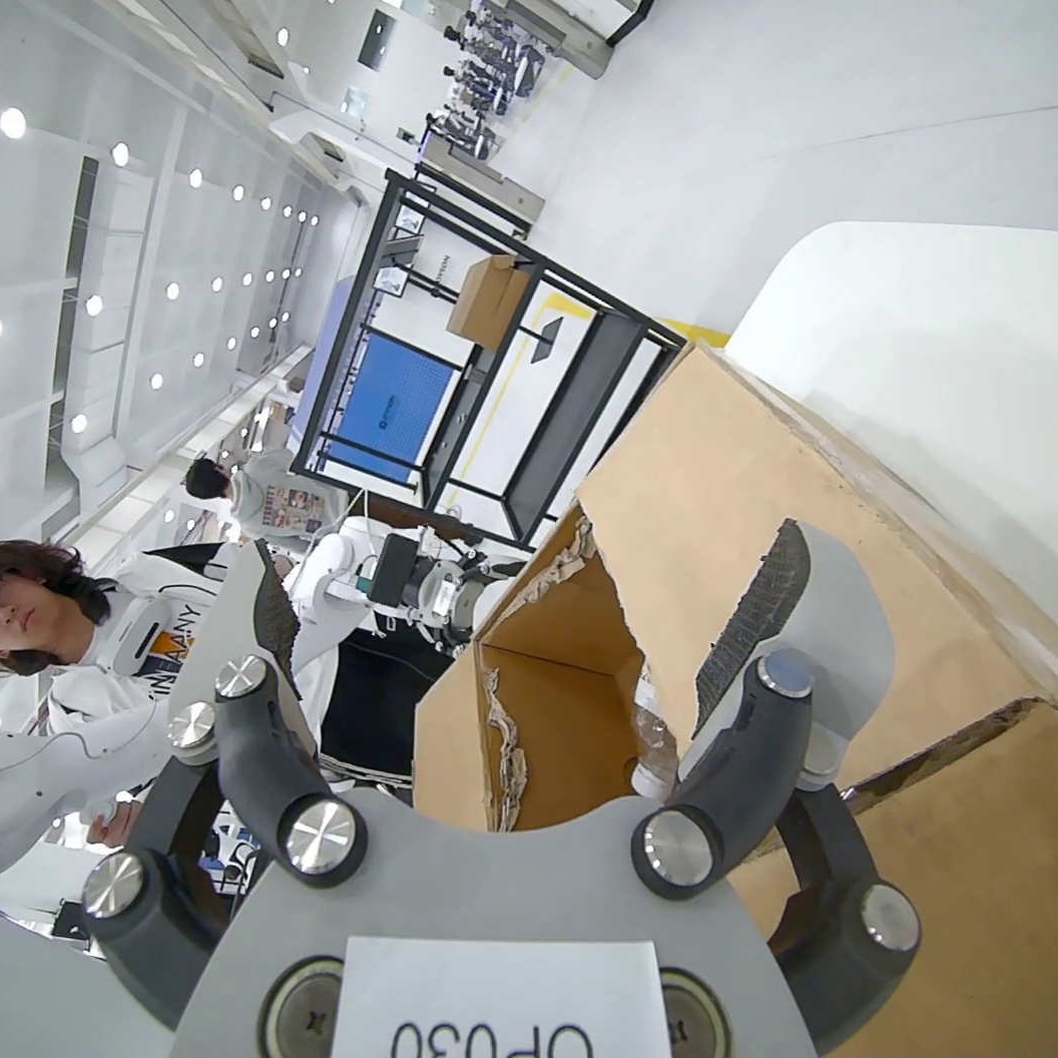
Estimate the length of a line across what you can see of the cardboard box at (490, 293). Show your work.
Physical size ≈ 22.9 cm
Edges: (470, 340), (507, 256)
Size in pixels = √((507 - 470)² + (340 - 256)²) = 92 px
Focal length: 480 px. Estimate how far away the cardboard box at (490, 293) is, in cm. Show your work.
Distance from the camera = focal length · physical size / size in pixels = 480 · 22.9 / 92 = 119.5 cm
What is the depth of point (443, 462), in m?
1.426
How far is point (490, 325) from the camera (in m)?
1.263
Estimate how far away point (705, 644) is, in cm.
20.1
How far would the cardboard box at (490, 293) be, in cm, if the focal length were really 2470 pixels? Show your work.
Distance from the camera = focal length · physical size / size in pixels = 2470 · 22.9 / 92 = 614.8 cm
